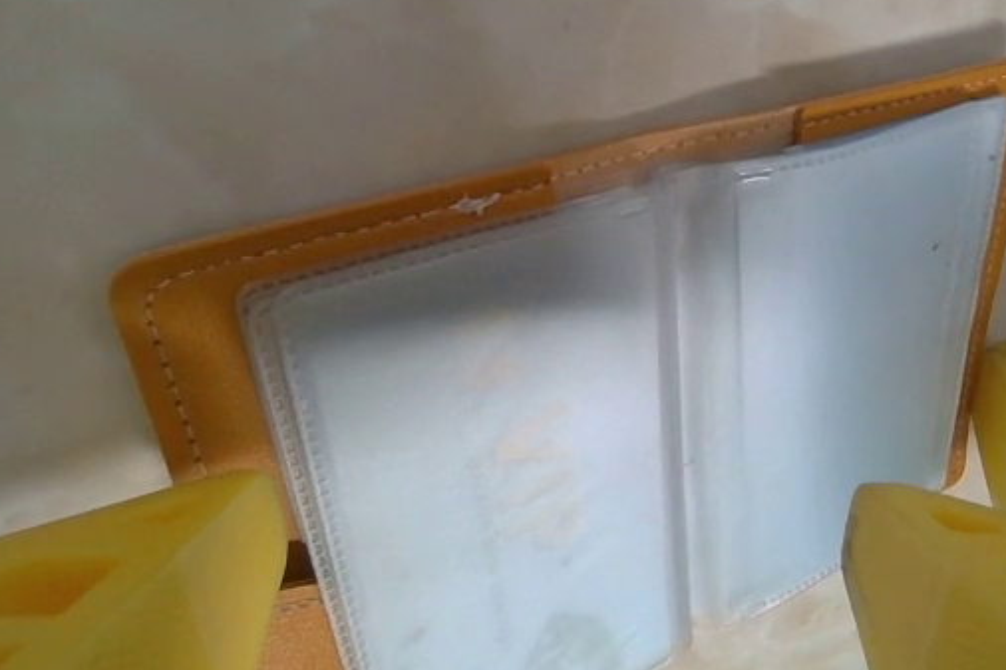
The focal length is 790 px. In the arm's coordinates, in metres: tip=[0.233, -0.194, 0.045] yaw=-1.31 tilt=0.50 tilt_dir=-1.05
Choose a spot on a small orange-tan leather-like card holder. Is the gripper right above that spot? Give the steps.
Small orange-tan leather-like card holder: pixel (569, 404)
Where the gripper would land: (487, 418)
Gap right in the image ~ 0.013 m
Gap up in the image ~ 0.000 m
Image right, in the arm's axes = (cos(yaw), sin(yaw)) = (cos(-1.31), sin(-1.31)) = (0.258, -0.966)
Image up, in the arm's axes = (-sin(yaw), cos(yaw)) = (0.966, 0.258)
Move = gap right * image right + gap up * image up = 0.013 * (0.258, -0.966) + 0.000 * (0.966, 0.258) = (0.003, -0.013) m
New position = tip + move = (0.233, -0.194) + (0.003, -0.013) = (0.236, -0.207) m
Length of the move = sqrt(0.003**2 + (-0.013)**2) = 0.013 m
Lined up (within 0.02 m)? 0.013 < 0.02, so yes
